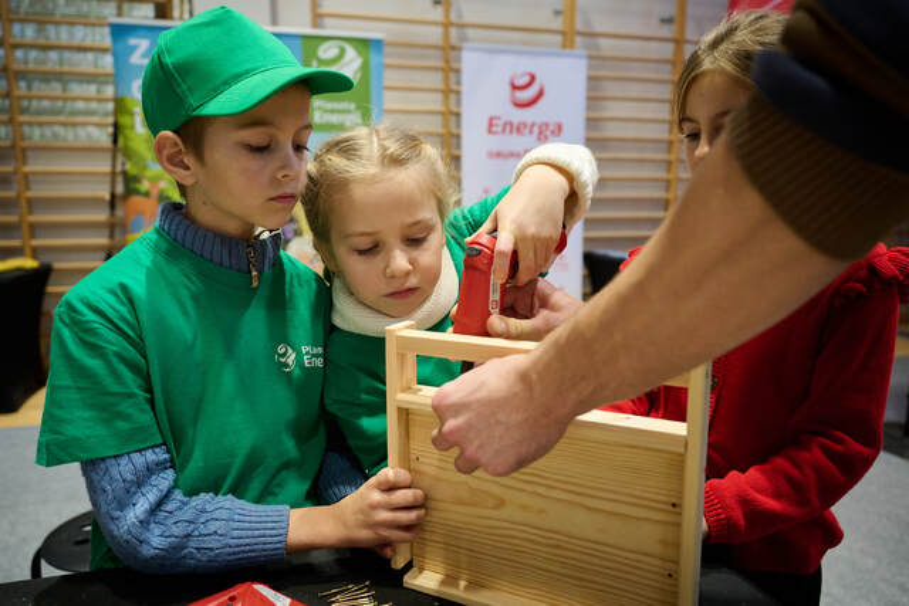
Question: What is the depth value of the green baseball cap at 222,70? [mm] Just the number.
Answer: 875

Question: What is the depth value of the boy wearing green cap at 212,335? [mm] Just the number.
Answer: 908

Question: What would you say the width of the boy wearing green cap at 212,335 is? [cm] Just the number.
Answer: 30.3

